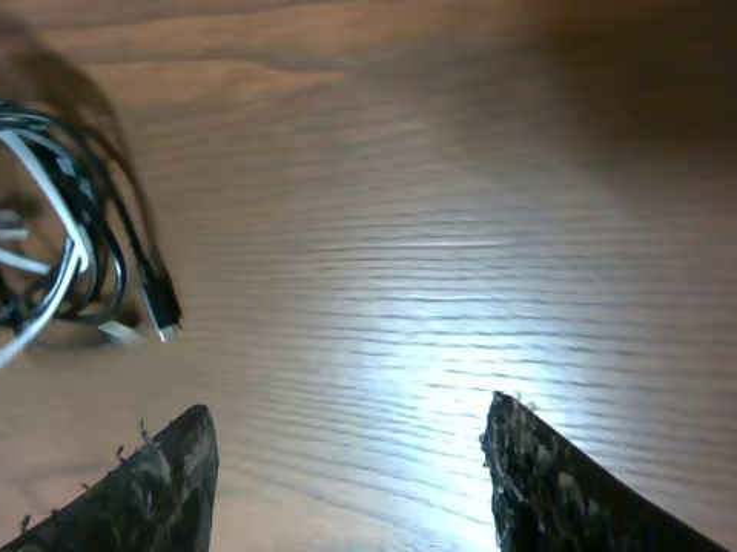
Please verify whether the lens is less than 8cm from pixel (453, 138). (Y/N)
N.
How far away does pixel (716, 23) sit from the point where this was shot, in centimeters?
13
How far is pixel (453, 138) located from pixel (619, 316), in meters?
0.07
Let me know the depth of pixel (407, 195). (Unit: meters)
0.17
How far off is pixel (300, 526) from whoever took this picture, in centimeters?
23
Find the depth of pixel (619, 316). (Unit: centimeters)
15
